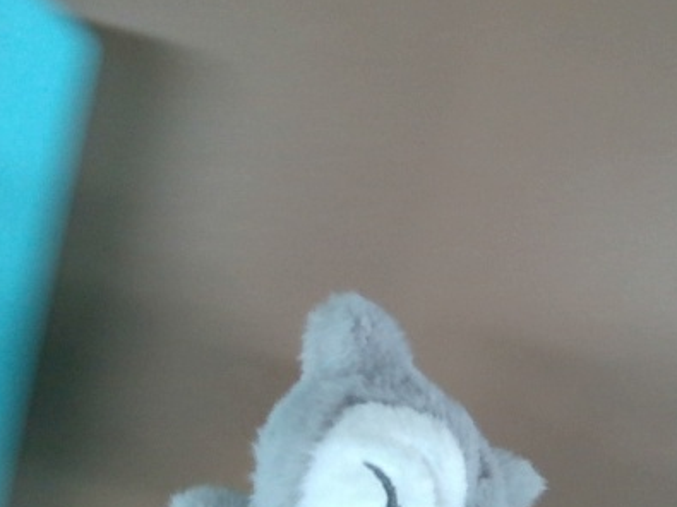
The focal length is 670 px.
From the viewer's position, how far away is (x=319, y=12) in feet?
1.060

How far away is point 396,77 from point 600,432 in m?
0.202

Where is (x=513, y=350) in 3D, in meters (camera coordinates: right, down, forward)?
(0.087, 0.048, 0.320)

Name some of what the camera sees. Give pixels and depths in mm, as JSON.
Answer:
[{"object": "small plush toy", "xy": [367, 485], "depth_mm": 130}]

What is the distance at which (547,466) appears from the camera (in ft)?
1.050

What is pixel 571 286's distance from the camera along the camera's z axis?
1.041 ft

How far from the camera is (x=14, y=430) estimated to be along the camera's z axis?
0.338 meters

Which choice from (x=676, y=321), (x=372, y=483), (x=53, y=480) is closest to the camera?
(x=372, y=483)

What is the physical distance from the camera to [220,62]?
32.7 centimetres

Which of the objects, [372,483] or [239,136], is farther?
[239,136]

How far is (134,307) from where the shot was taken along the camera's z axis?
0.332m

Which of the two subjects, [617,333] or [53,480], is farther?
[53,480]

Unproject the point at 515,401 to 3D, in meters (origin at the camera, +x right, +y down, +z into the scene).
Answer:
(0.088, 0.074, 0.321)

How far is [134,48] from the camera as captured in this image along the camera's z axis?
1.079 feet

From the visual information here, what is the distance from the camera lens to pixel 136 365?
0.333 metres

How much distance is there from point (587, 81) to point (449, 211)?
0.296 feet

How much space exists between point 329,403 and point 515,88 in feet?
0.725

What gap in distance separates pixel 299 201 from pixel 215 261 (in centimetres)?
5.0
